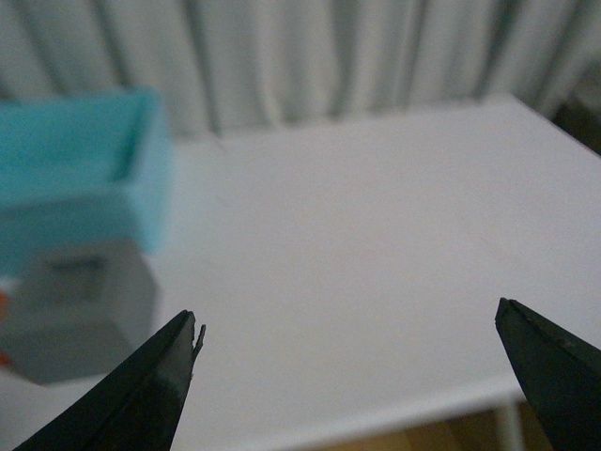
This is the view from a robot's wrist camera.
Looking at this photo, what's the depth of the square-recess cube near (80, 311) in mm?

294 mm.

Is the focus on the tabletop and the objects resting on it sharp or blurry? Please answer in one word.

Blurry

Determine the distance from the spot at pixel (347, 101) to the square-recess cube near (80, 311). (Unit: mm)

496 mm.

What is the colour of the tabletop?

White

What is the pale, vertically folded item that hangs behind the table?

A curtain

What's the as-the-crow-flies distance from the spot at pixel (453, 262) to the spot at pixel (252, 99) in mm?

373 mm.

